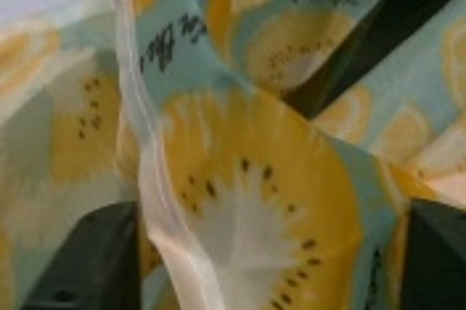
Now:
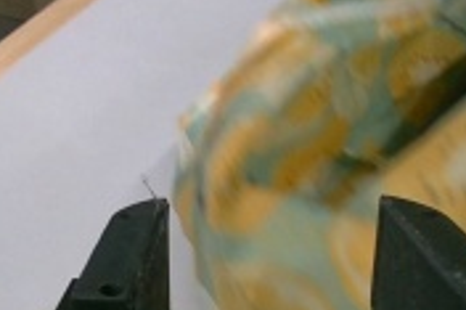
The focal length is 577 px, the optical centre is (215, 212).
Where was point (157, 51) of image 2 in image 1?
out of view
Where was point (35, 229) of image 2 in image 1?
out of view
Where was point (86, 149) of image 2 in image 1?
out of view
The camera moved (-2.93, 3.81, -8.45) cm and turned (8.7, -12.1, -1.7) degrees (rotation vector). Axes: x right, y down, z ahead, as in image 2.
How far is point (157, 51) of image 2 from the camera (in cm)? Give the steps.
Match in image 1: out of view, so can't triangulate
Estimated depth ≈ 42.5 cm
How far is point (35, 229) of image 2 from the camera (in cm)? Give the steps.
Match in image 1: out of view, so can't triangulate
Estimated depth ≈ 33.1 cm
